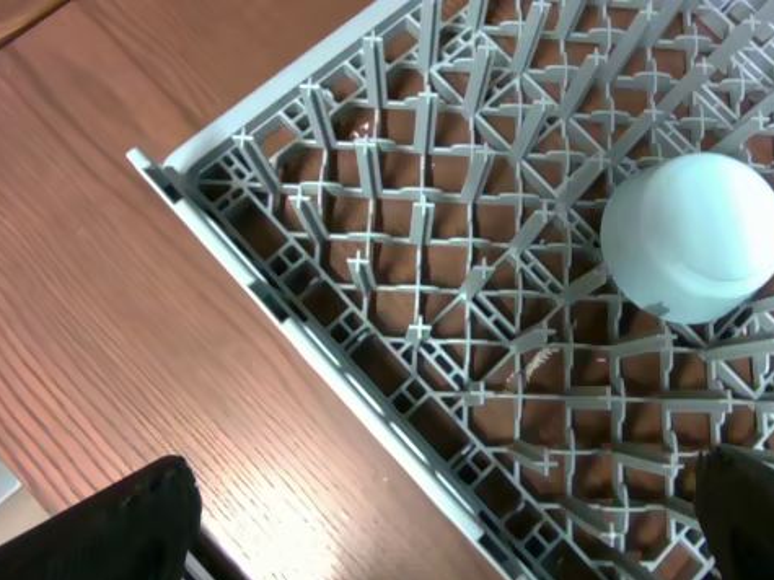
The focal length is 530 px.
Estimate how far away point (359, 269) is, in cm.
37.9
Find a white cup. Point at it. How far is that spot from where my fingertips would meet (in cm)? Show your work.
Where the fingertips would meet: at (432, 482), depth ≈ 9.5 cm
White cup: at (693, 222), depth ≈ 32.9 cm
Ahead = object depth − fingertip depth = 32.9 − 9.5 = 23.4 cm
Right of the fingertips ≈ 16.0 cm
Down from the fingertips ≈ -7.9 cm
Straight-line distance = √(ahead² + right² + down²) = √(23.4² + 16.0² + (-7.9)²) = 29.4 cm
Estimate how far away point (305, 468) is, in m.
0.373
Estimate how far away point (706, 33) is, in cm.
45.6
